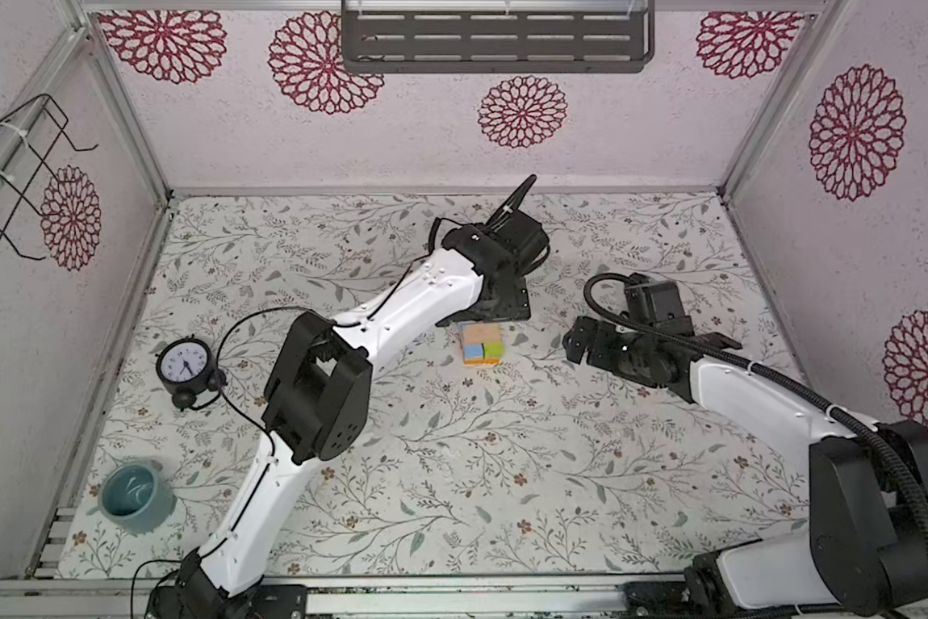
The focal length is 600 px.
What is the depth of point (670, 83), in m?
1.102
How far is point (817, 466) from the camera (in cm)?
46.2
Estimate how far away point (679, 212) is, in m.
1.209
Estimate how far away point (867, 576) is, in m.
0.441
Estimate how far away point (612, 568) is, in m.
0.796
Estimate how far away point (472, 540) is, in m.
0.816
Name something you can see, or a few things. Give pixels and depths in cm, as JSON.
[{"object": "teal ceramic cup", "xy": [132, 493], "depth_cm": 84.2}]
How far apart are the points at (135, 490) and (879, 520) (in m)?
0.848
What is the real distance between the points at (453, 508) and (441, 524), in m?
0.030
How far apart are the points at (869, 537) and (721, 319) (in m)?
0.647
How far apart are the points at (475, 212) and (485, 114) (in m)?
0.195
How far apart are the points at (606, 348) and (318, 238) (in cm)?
58.8
